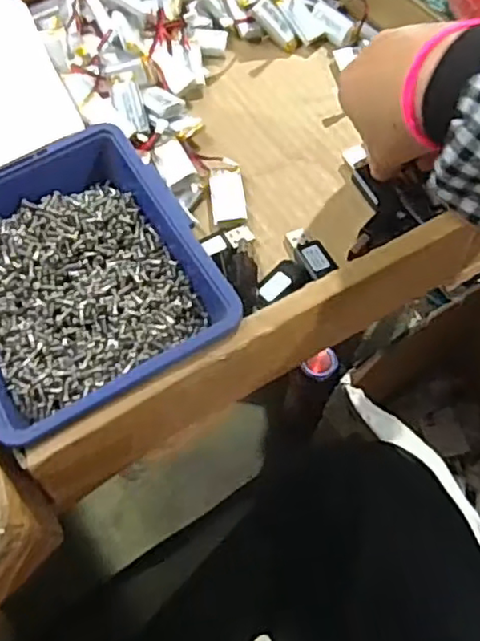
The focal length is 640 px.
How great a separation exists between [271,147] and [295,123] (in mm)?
26

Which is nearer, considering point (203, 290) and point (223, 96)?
point (203, 290)

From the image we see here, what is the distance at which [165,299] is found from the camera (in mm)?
315

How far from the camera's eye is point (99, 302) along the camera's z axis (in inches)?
12.68

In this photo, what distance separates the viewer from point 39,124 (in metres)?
0.372

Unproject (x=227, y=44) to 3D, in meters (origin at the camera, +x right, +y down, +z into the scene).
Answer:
(-0.009, -0.204, 0.450)

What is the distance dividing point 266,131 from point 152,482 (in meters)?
0.756

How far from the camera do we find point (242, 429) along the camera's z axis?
3.524 feet

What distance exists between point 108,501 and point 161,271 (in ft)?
2.632

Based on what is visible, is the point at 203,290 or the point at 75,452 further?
the point at 203,290

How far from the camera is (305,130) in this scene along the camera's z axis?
16.57 inches

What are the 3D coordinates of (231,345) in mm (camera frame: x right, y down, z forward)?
(-5, 10, 294)

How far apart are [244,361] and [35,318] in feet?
0.351

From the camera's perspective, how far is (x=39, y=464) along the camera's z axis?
0.272 meters

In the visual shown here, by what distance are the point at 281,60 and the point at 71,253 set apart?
8.79 inches

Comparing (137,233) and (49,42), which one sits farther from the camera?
(49,42)

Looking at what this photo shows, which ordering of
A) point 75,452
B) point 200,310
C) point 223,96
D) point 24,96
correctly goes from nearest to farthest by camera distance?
point 75,452
point 200,310
point 24,96
point 223,96

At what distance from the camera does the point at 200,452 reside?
1.064 metres

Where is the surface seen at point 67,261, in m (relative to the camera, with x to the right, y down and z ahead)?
(-0.093, -0.032, 0.335)

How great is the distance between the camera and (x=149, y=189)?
0.323 meters

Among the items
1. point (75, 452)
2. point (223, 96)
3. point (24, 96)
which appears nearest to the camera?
point (75, 452)

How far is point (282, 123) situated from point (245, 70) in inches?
2.19

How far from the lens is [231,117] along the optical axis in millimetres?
425
